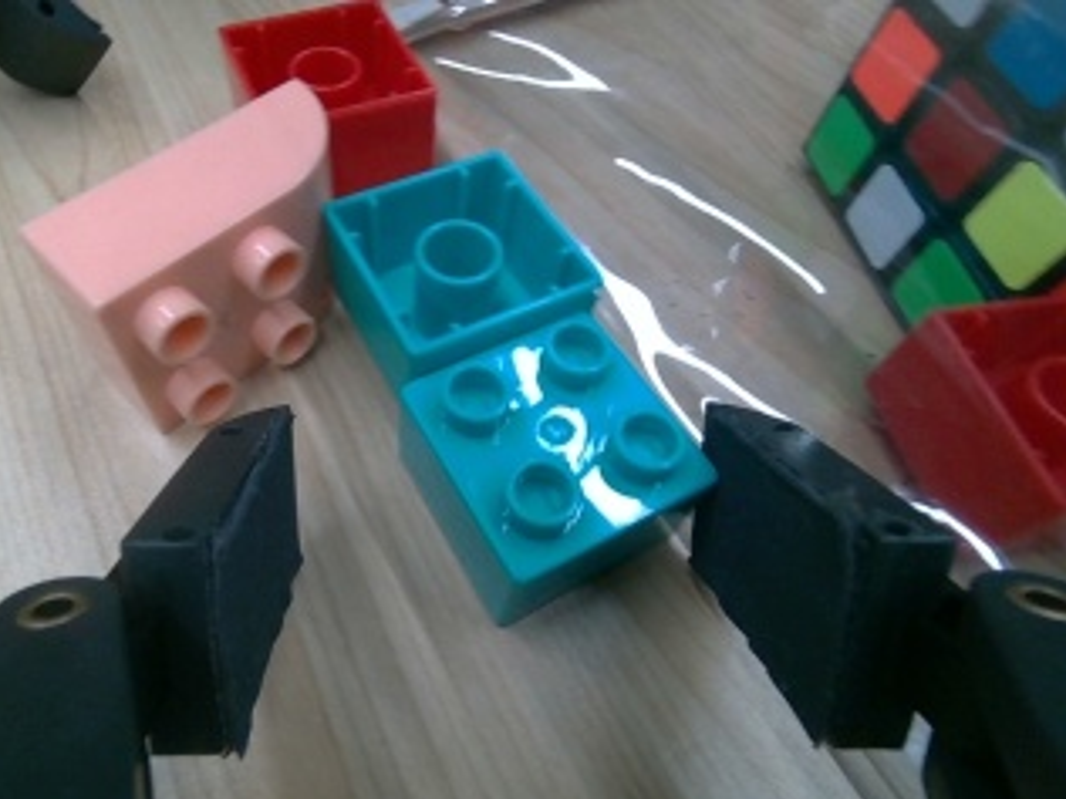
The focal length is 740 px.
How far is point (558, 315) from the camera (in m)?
0.106
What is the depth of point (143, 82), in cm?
16.2
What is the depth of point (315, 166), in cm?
10.4
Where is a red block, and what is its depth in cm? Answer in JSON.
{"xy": [332, 79], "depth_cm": 13.6}
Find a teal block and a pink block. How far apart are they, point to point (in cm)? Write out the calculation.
Teal block: at (548, 463), depth ≈ 9.0 cm
Pink block: at (190, 268), depth ≈ 9.5 cm
Gap across the image ≈ 5.2 cm
Depth gap = 9.5 − 9.0 = 0.5 cm
Straight-line distance = √(gap across the image² + depth gap²) = √(5.2² + 0.5²) = 5.2 cm
